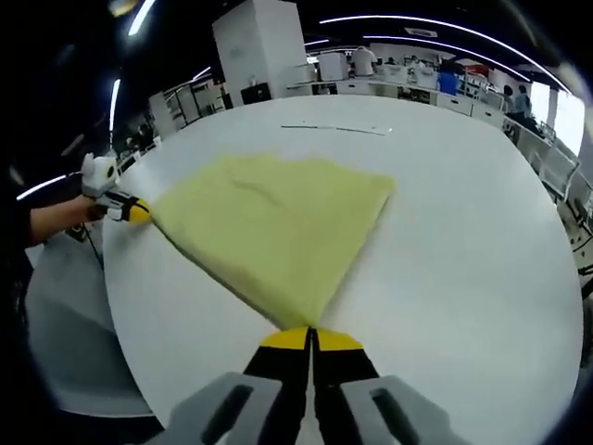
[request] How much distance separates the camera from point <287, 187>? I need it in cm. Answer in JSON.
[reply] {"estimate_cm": 24.0}
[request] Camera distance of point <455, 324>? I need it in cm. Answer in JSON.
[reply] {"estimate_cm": 10.7}
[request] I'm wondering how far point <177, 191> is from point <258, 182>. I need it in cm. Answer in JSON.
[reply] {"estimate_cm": 19.7}
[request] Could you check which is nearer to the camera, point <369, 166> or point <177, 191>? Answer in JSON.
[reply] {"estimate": "point <369, 166>"}
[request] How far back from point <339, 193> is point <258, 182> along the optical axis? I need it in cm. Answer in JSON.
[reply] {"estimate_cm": 4.8}
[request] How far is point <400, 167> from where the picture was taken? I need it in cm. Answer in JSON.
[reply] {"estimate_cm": 25.7}
